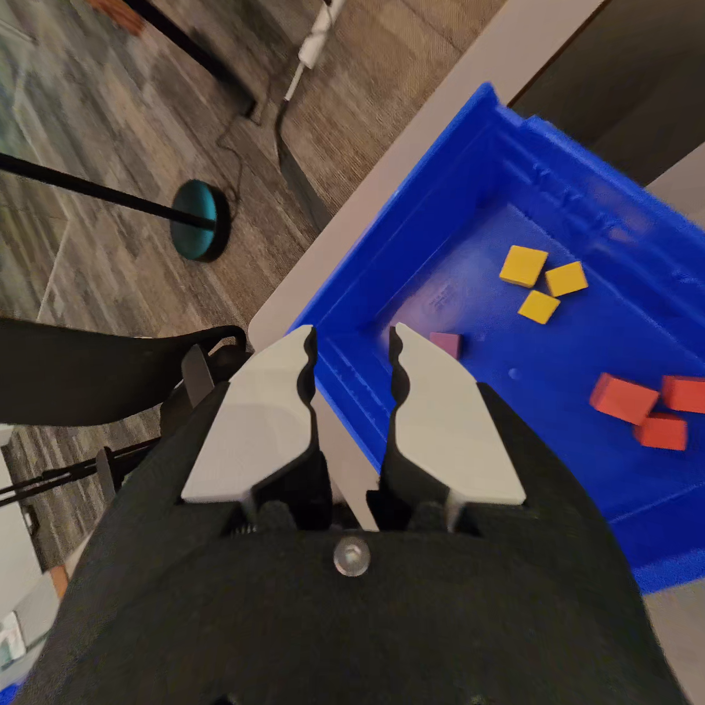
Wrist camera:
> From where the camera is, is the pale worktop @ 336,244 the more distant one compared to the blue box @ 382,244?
Yes
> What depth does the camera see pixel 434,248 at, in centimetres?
About 27.4 centimetres
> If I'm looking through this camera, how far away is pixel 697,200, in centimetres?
About 19.7 centimetres
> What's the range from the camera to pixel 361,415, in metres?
About 0.244 metres
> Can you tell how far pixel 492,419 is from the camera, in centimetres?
About 7.9 centimetres
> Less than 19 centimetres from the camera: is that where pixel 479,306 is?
No
